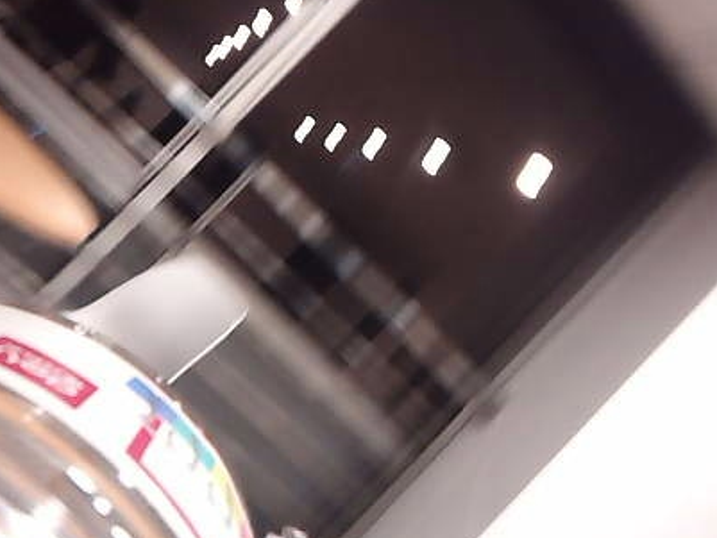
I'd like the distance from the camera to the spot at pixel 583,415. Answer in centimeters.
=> about 283.5 cm
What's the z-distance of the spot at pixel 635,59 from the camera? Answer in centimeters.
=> about 314.3 cm
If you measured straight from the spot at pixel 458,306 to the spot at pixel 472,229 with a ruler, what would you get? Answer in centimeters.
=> about 31.4 cm
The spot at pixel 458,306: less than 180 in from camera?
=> yes
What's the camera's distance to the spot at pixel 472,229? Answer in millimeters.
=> about 3220 mm
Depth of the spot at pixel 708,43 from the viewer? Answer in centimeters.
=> about 266.3 cm
